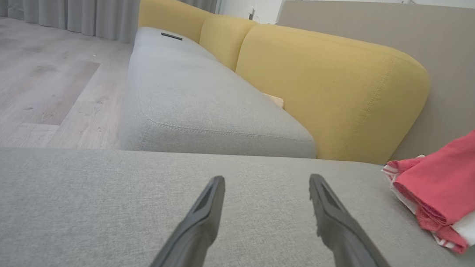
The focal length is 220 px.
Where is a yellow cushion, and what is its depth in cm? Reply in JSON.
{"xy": [350, 84], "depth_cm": 69.6}
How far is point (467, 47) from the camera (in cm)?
66.8
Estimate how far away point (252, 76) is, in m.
1.28
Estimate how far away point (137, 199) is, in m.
0.21
